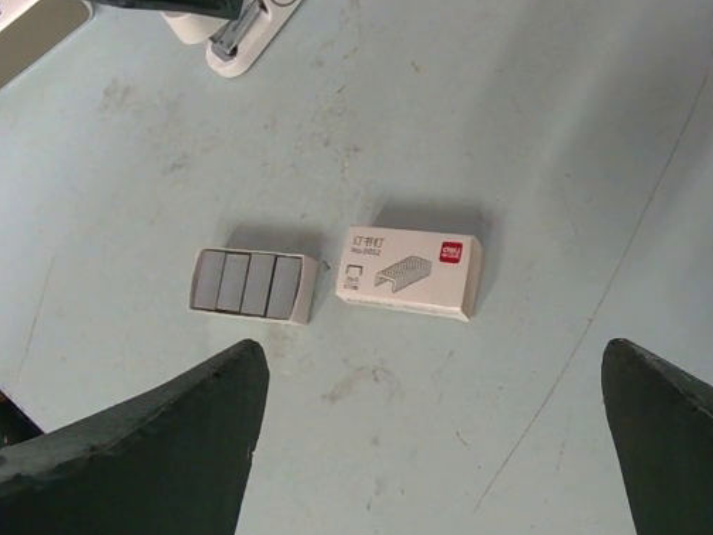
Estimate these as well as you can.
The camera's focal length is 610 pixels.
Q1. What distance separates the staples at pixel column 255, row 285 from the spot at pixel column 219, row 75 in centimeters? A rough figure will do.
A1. 12 centimeters.

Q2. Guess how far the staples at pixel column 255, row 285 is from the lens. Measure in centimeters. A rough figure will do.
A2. 27 centimeters.

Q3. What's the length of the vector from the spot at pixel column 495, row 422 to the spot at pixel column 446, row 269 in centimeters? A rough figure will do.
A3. 6 centimeters.

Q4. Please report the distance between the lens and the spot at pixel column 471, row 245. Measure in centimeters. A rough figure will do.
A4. 23 centimeters.

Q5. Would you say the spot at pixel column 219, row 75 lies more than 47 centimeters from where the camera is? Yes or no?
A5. No.

